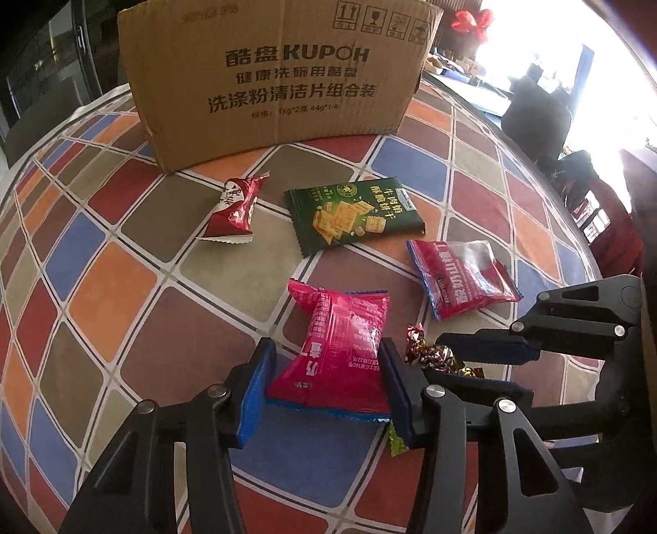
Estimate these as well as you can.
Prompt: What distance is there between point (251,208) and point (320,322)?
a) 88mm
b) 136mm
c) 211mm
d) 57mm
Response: a

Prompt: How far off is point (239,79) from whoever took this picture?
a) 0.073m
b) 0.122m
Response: b

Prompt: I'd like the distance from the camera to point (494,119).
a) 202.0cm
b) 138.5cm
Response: a

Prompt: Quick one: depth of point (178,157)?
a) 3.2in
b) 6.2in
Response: b

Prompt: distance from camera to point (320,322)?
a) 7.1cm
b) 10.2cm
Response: b

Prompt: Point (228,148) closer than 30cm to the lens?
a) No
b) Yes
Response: b

